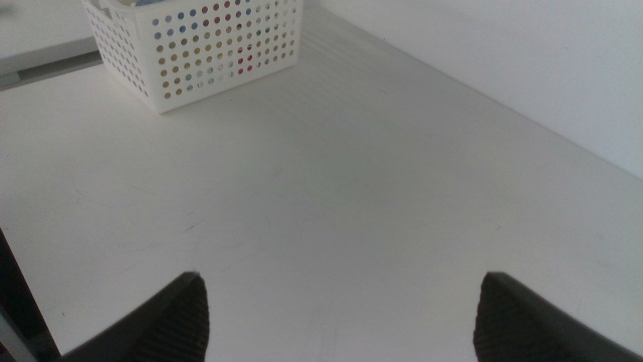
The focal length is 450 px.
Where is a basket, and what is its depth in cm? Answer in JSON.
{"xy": [186, 48], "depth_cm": 55.1}
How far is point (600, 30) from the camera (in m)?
0.520
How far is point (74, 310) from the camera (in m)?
0.381
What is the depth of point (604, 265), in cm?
45.2
